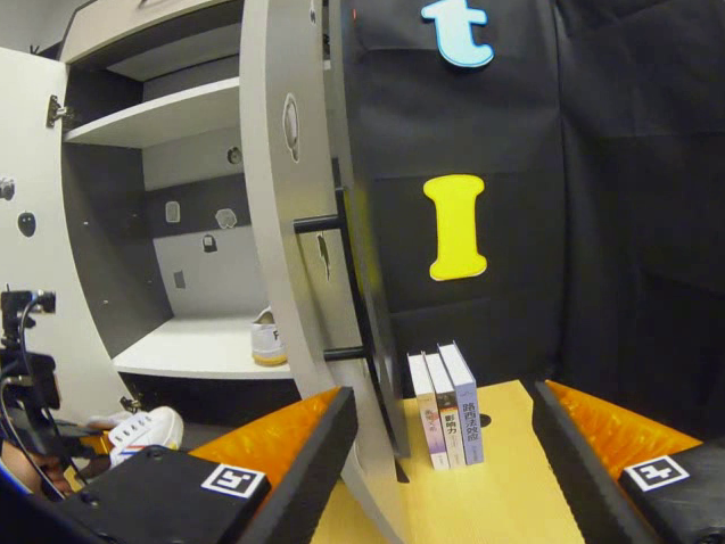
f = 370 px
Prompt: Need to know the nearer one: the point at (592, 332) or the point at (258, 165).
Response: The point at (258, 165).

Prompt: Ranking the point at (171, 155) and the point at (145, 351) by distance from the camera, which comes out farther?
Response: The point at (171, 155).

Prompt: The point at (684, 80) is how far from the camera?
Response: 0.460 m.

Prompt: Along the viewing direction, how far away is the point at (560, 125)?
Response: 0.951 m.

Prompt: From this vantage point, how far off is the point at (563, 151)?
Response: 0.974 m.

